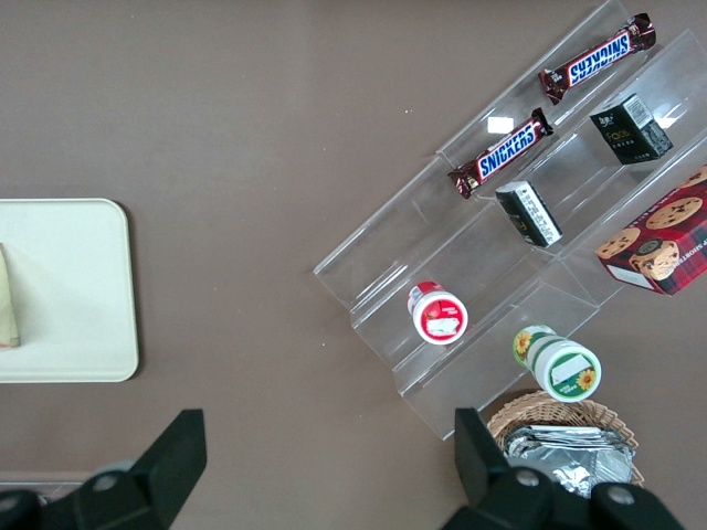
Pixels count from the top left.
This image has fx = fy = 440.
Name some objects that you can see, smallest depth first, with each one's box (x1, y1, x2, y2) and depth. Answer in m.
white green jar: [513, 325, 602, 403], 0.382 m
white red jar: [408, 282, 468, 346], 0.410 m
chocolate candy bar: [496, 181, 562, 247], 0.431 m
chocolate candy bar: [449, 108, 553, 199], 0.519 m
clear acrylic display rack: [315, 0, 707, 438], 0.603 m
wicker basket: [488, 391, 644, 486], 0.621 m

